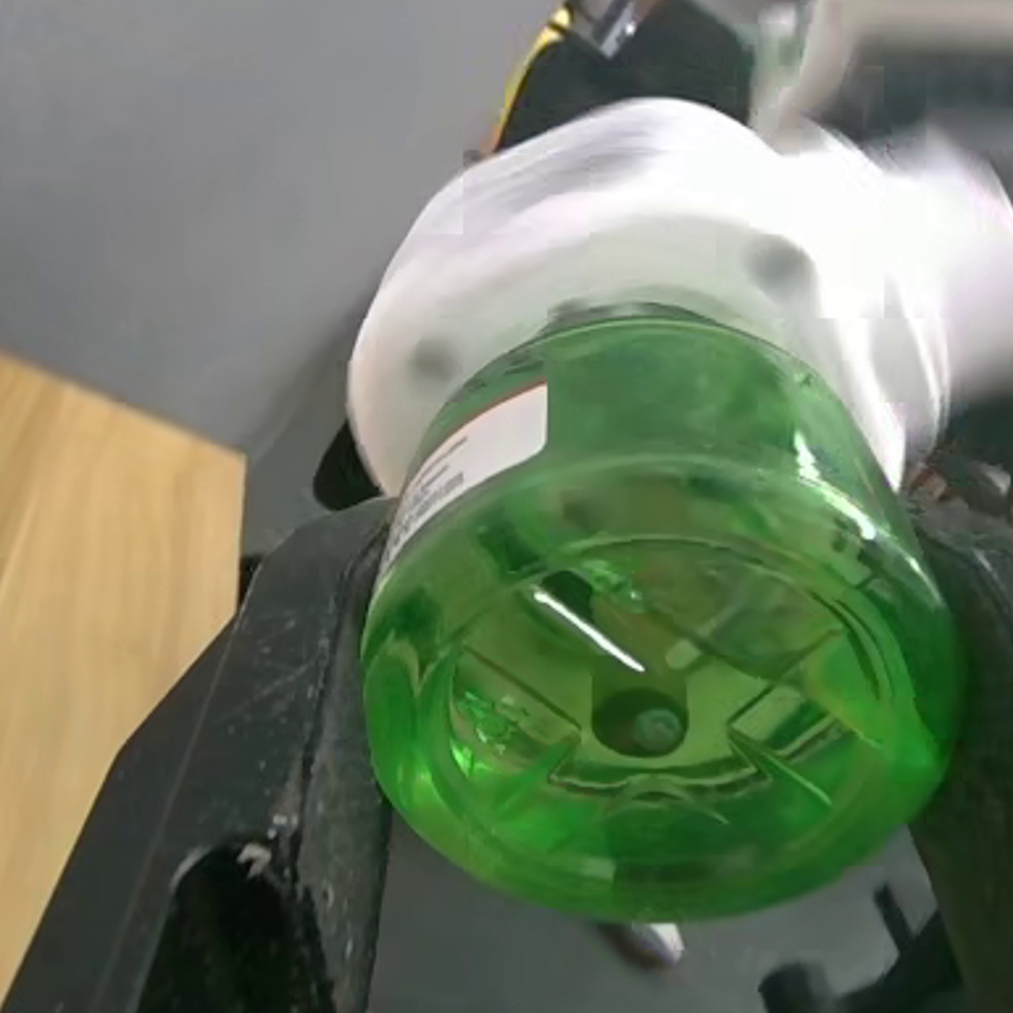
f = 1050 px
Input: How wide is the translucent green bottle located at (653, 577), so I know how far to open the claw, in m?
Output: 0.040m
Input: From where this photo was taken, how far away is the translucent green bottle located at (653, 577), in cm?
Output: 7.1cm
